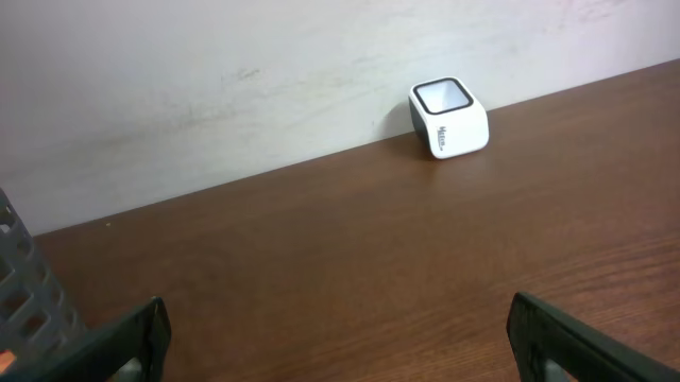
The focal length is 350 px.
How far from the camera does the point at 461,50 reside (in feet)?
1.919

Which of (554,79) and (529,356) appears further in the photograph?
(554,79)

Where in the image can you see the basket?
(26, 308)

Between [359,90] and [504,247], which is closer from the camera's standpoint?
[504,247]

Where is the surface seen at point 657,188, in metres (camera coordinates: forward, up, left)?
(0.364, 0.004, -0.337)

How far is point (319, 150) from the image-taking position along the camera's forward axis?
25.05 inches

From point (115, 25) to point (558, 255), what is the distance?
63.6 cm

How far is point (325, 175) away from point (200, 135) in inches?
9.03

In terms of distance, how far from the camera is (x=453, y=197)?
17.04 inches

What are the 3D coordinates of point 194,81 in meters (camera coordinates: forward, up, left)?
(0.549, 0.178, 0.235)

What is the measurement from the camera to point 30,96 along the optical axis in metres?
0.526

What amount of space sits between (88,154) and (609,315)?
72.7 centimetres

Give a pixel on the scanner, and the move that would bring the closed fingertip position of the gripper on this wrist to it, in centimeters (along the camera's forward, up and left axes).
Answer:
[449, 120], offset (40.1, 13.7, -15.7)

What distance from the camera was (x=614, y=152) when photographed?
438mm

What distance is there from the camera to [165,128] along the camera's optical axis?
57.8 cm

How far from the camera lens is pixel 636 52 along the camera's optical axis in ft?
2.064

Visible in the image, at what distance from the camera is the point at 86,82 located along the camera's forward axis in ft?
1.728

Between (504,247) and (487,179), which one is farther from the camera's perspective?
(487,179)

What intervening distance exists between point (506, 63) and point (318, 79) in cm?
33.4
